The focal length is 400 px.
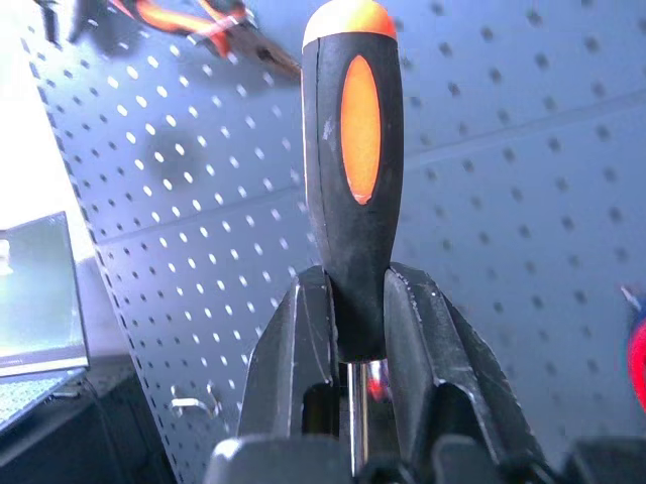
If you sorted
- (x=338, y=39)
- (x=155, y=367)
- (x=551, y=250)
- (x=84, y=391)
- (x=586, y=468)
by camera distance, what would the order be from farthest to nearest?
(x=84, y=391) → (x=155, y=367) → (x=551, y=250) → (x=338, y=39) → (x=586, y=468)

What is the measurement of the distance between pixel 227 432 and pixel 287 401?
1.388ft

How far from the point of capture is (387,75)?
91 mm

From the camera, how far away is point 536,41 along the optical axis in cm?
23.2

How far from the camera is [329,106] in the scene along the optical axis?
91mm

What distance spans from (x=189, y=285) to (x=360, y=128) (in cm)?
33.3

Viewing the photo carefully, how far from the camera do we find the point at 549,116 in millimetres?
240

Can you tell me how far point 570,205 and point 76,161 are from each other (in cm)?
43.1

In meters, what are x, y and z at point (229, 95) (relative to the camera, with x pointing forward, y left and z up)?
(0.308, 0.073, 0.116)

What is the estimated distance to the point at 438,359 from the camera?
0.067 metres

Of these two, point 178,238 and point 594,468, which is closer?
point 594,468

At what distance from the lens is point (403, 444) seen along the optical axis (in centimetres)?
7.4

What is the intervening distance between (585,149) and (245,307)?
11.36 inches

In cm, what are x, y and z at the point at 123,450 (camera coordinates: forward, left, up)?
(55.4, 28.2, -29.2)

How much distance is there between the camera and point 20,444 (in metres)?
0.490

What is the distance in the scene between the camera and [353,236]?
0.093 m

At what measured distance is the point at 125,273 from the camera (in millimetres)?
413

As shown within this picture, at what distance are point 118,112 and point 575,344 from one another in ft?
1.358

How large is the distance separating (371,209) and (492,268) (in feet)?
0.710

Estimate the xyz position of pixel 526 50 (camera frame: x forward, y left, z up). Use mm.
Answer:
(235, -121, 115)

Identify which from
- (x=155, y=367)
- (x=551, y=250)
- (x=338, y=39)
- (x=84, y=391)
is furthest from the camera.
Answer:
(x=84, y=391)

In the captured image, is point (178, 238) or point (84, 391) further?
point (84, 391)

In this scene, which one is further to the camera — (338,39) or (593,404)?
(593,404)
